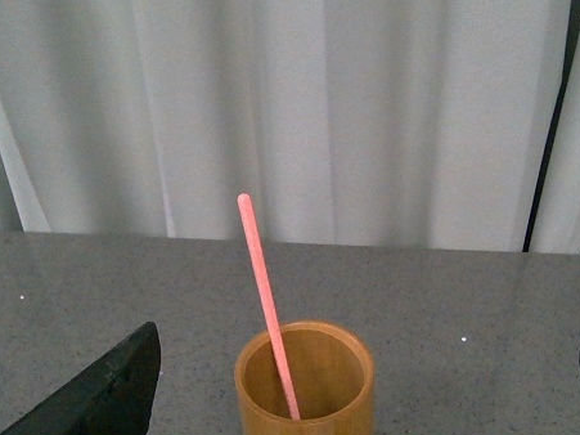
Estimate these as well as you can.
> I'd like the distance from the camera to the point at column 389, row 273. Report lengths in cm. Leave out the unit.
58.0
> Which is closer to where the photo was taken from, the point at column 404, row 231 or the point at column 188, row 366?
point at column 188, row 366
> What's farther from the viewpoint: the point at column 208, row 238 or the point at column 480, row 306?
point at column 208, row 238
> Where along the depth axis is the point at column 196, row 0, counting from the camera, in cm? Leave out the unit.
52.2
